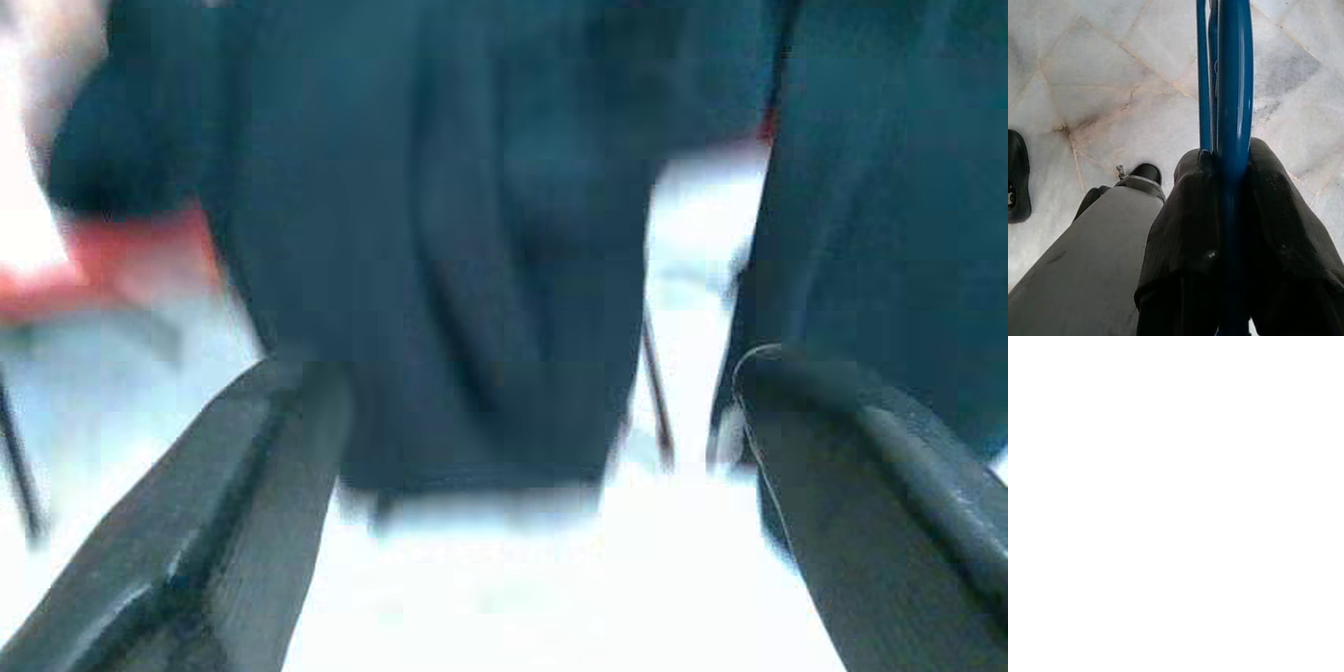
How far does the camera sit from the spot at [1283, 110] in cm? 64.7
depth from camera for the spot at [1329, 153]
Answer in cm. 66.0
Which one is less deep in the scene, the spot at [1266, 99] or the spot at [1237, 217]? spot at [1237, 217]
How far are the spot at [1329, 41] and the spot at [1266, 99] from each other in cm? 20.4
